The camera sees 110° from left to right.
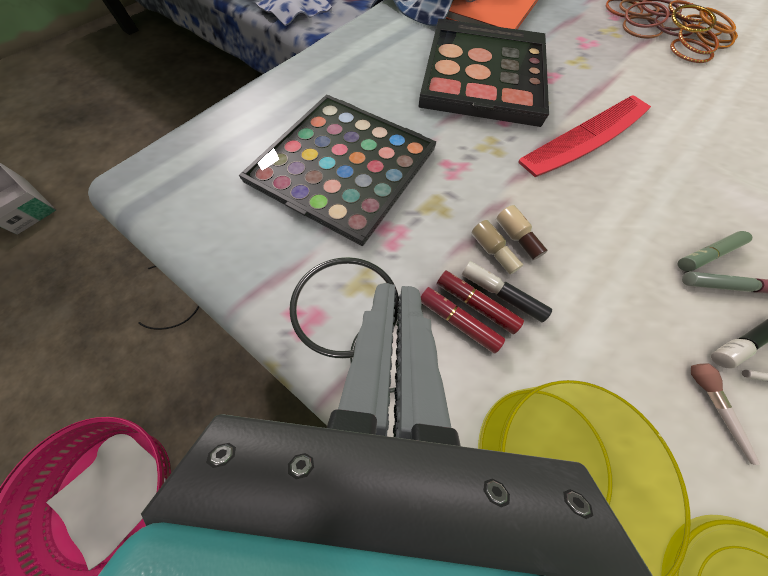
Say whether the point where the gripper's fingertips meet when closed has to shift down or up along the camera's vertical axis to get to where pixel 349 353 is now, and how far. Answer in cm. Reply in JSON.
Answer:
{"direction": "down", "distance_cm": 3.1}

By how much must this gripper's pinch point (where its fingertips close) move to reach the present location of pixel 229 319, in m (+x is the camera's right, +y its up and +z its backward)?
(-0.163, -0.026, -0.105)

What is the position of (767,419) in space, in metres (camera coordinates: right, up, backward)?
(0.344, -0.118, -0.244)

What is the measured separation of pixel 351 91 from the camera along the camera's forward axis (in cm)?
40.6

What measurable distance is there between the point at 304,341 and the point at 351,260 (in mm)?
61

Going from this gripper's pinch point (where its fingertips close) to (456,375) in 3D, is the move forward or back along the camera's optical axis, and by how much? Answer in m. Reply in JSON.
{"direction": "forward", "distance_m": 0.083}

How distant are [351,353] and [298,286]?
0.181 feet

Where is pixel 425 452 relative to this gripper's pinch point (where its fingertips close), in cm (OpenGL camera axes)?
(0.1, -2.8, 11.2)

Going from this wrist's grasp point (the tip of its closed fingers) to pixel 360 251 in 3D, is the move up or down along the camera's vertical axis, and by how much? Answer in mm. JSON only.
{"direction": "up", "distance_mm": 46}

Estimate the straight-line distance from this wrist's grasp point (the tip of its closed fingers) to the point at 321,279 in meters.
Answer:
0.139

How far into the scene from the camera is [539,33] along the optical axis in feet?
1.453

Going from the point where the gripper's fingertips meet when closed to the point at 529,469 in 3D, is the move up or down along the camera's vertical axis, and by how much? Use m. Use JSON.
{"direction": "down", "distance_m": 0.031}

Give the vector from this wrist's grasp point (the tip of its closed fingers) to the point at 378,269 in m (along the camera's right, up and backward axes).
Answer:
(-0.012, 0.018, -0.012)

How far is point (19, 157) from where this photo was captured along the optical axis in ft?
3.684

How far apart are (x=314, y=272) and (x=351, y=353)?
0.195ft

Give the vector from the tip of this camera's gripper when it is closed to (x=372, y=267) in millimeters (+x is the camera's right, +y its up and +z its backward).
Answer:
(-16, 19, -13)

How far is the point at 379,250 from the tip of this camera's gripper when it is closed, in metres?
0.142

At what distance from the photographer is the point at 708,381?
0.242 metres

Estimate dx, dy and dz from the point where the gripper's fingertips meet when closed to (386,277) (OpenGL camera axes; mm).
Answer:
(-6, 13, -9)

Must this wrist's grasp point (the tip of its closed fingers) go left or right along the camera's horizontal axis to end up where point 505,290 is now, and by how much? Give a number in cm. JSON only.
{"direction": "right", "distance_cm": 11.2}
